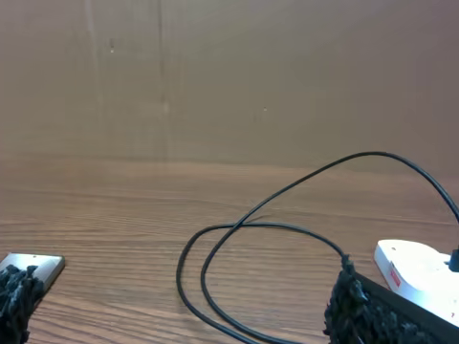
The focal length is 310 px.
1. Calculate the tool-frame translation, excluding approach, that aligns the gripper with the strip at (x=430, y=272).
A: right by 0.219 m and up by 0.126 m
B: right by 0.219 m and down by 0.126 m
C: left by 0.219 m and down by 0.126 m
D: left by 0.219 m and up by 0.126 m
B: right by 0.219 m and down by 0.126 m
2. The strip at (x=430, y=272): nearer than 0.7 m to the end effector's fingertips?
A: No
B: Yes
B: Yes
